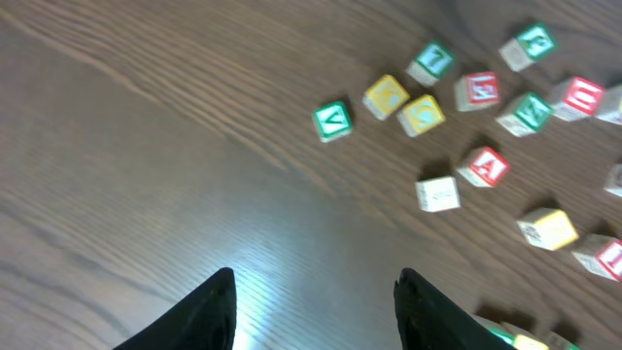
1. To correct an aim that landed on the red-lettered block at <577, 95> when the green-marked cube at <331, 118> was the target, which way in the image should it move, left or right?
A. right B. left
B
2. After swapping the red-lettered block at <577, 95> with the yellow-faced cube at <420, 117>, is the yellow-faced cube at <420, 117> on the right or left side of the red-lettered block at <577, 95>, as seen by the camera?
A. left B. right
B
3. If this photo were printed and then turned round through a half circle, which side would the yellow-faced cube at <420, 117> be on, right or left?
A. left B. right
A
